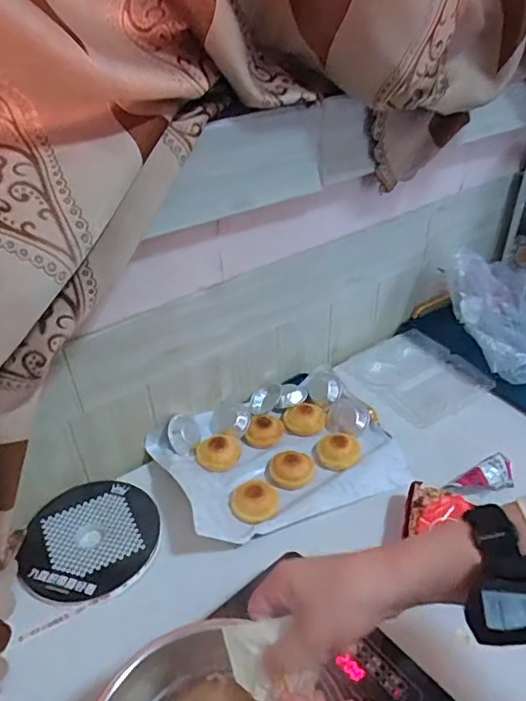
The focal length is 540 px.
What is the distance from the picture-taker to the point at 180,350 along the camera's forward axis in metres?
0.80

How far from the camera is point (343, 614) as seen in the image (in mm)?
362

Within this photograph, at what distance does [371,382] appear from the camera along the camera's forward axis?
94.7cm

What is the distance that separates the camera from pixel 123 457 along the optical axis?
81.6 centimetres

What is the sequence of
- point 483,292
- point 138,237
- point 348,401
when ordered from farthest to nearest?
1. point 483,292
2. point 348,401
3. point 138,237

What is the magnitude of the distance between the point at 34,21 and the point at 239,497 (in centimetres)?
57.2

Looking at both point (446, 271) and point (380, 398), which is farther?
point (446, 271)

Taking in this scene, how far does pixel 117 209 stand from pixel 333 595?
40.7cm

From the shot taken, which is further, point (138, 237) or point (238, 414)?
point (238, 414)

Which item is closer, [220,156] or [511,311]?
[220,156]

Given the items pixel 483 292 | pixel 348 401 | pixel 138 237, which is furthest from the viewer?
pixel 483 292

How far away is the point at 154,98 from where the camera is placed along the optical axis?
54.3 cm

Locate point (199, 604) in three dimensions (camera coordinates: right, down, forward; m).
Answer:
(-0.077, 0.307, 0.653)

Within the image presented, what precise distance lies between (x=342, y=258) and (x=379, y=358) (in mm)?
205

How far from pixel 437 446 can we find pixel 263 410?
0.29 metres

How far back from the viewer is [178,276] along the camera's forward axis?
2.341 feet

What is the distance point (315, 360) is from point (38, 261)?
0.59 m

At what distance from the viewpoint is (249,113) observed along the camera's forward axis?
642mm

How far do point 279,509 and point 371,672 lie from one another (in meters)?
0.24

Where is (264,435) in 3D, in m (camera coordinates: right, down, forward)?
(0.002, 0.131, 0.833)

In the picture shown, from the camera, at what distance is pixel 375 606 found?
0.36 metres

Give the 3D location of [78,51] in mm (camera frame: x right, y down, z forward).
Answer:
(-154, -250, 452)

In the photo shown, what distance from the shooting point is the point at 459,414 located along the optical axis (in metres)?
0.89
